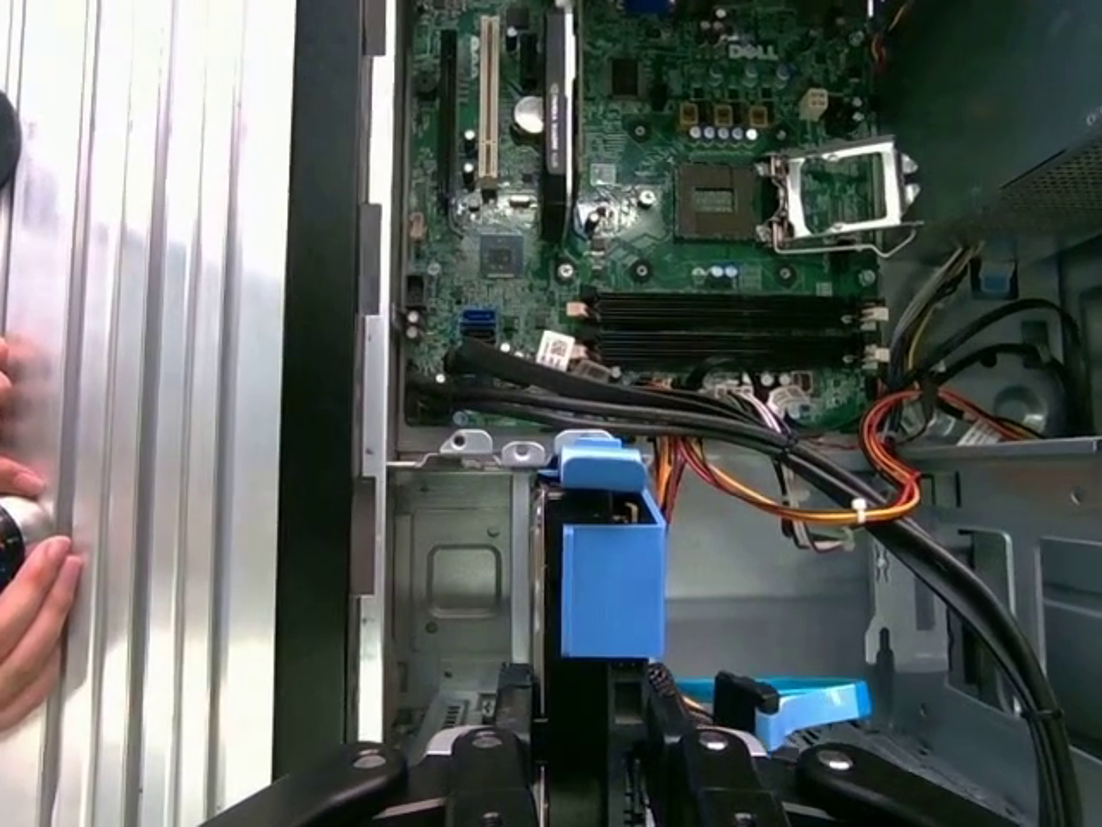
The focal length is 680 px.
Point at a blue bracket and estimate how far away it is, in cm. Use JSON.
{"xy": [613, 564], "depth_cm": 12.8}
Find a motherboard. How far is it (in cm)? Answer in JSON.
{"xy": [591, 202], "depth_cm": 34.9}
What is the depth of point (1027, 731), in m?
0.252
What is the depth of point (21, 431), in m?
0.344
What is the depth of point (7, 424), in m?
0.344
